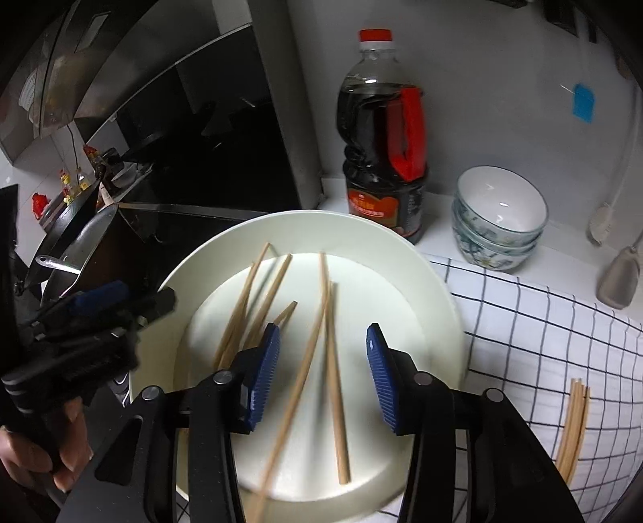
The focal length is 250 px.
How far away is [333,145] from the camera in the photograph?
1.113 feet

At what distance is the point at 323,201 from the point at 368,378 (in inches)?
11.60

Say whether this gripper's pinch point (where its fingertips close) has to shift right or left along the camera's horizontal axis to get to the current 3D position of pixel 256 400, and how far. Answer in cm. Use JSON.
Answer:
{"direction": "left", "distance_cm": 2.3}

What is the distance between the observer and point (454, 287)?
0.813ft

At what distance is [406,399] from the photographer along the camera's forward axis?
0.067 meters

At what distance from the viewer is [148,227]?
1.620 feet

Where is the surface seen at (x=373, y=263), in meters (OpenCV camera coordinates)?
(0.053, -0.012, 0.255)

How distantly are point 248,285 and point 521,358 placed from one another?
32.0 centimetres

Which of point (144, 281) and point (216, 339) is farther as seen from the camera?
point (144, 281)

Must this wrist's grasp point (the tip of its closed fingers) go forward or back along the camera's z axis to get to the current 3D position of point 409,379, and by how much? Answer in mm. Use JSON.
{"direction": "back", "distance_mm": 54}

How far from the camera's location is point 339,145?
1.105 ft

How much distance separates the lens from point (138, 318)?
0.117 m

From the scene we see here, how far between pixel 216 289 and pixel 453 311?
0.257 m

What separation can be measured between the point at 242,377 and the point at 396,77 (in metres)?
0.256

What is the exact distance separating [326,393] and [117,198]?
44.43 inches

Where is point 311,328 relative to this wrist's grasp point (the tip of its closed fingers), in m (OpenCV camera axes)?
(-0.012, 0.015, 0.106)

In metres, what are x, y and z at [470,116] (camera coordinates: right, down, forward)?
(0.181, -0.193, 0.215)

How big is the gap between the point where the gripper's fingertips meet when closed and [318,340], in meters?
0.101

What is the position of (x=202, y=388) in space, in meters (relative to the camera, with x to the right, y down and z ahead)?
(-0.039, 0.037, 0.067)

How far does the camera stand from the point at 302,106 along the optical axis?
281 millimetres

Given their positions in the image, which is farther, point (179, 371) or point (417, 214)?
point (417, 214)

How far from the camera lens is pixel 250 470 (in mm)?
156

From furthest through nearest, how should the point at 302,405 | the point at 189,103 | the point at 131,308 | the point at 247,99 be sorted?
1. the point at 189,103
2. the point at 247,99
3. the point at 302,405
4. the point at 131,308

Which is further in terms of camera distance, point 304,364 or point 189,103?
point 189,103

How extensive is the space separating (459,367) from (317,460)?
0.430 feet

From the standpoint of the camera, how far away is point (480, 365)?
19.9cm

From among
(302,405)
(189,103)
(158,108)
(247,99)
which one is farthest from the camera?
(158,108)
